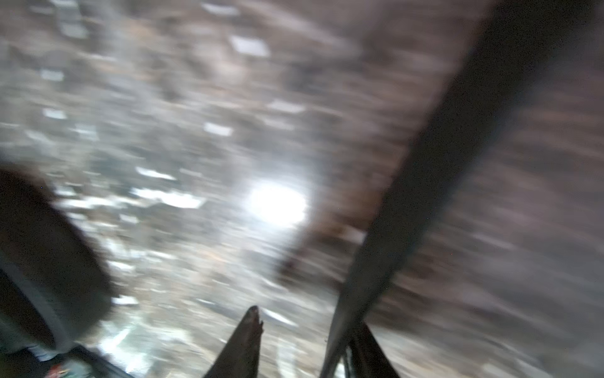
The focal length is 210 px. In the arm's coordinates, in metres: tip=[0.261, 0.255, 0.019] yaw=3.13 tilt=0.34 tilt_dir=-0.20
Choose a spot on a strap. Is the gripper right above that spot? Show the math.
Strap: at (425, 170)
Spot straight below the gripper: (306, 299)
Offset right in the picture ≈ 0.037 m
Offset up in the picture ≈ 0.065 m
Picture right, in the arm's axes = (cos(yaw), sin(yaw)) = (cos(3.13), sin(3.13)) = (-1.000, 0.012)
Picture up, in the arm's axes = (-sin(yaw), cos(yaw)) = (-0.012, -1.000)
Move = offset right × picture right + offset up × picture up = 0.037 × (-1.000, 0.012) + 0.065 × (-0.012, -1.000) = (-0.038, -0.065) m
Goal = tip + move = (0.261, 0.255) + (-0.038, -0.065) = (0.223, 0.190) m
Distance to move = √((-0.038)² + (-0.065)²) = 0.075 m
Lined up (within 0.02 m)? 0.075 ≥ 0.02, so no
